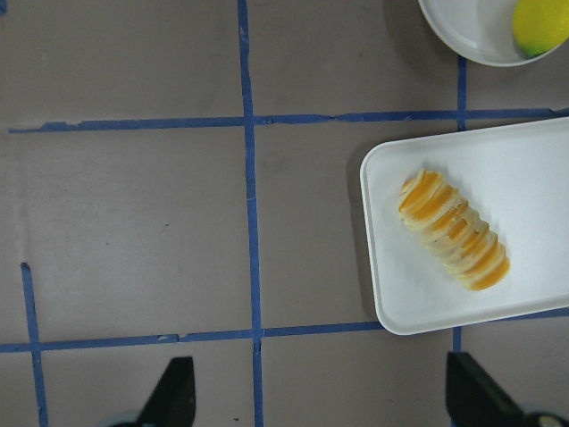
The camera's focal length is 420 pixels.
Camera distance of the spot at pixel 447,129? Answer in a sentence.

The depth of the spot at pixel 447,129 is 0.465 meters.

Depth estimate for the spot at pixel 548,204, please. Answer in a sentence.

Measured from the camera, the spot at pixel 548,204 is 0.482 meters away.

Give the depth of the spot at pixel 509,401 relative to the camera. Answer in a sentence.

The estimated depth of the spot at pixel 509,401 from the camera is 0.112 meters.

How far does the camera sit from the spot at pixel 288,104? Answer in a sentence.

Along the camera's viewing axis, the spot at pixel 288,104 is 0.449 meters out.

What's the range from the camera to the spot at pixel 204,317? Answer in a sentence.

Judging by eye, the spot at pixel 204,317 is 0.471 meters from the camera.

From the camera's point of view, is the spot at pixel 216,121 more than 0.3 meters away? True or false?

true

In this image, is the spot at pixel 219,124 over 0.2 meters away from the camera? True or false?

true

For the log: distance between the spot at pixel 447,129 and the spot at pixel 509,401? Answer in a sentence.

Taking depth into account, the spot at pixel 447,129 and the spot at pixel 509,401 are 0.401 meters apart.

